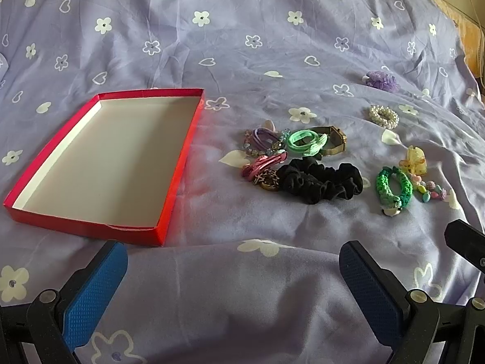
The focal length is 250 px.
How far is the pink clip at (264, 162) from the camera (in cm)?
29.1
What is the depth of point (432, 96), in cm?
54.9
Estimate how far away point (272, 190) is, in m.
0.253
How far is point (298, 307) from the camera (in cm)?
13.7
